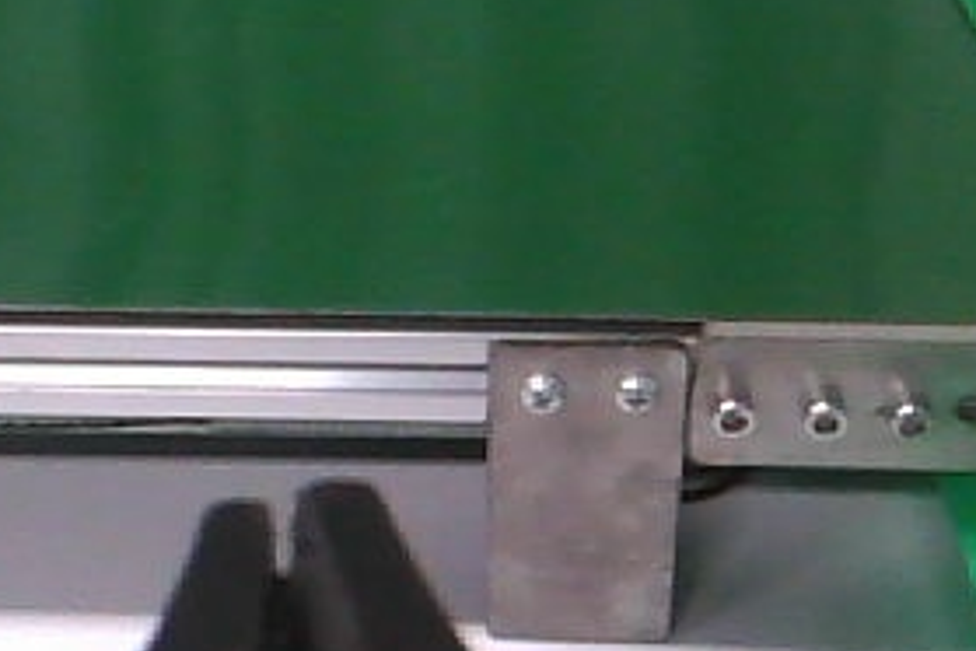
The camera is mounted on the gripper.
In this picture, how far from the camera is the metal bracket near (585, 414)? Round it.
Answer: About 29 cm
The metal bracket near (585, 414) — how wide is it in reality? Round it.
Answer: About 3 cm
